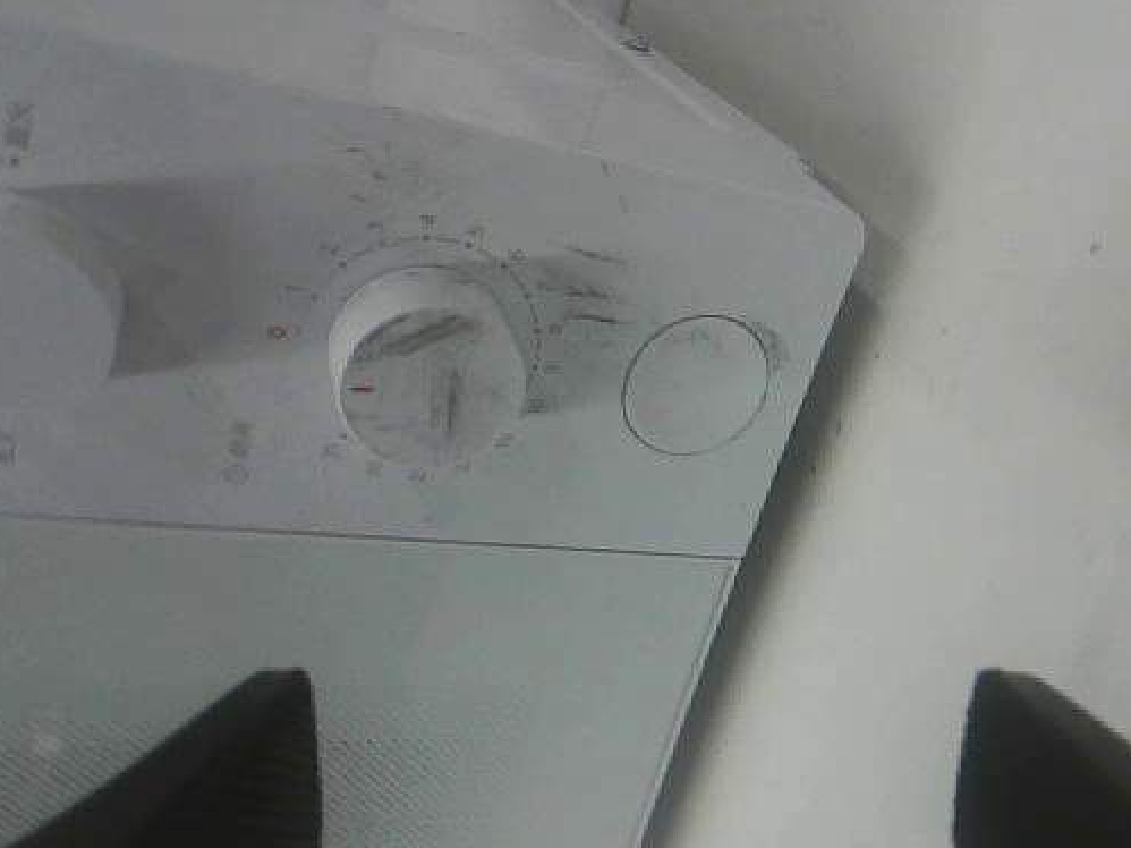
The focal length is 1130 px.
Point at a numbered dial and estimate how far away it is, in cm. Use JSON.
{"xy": [427, 366], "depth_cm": 21.6}
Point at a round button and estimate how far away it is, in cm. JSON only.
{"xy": [694, 391], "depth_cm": 25.7}
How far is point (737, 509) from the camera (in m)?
0.279
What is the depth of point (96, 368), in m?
0.198
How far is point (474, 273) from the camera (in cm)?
22.7
